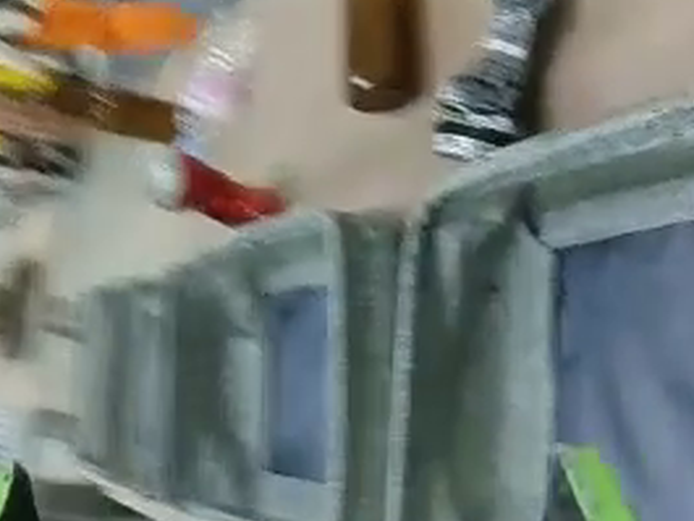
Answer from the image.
Q: In this photo, does point (564, 19) lie less than 33 cm from the point the shot was taken from? Answer yes or no.
A: no
Q: Work out which of point (587, 441) and point (354, 344) is closer to the camera.
A: The nearer one is point (587, 441).
Q: How far back from the lens is point (386, 119)?
A: 74.0 cm.
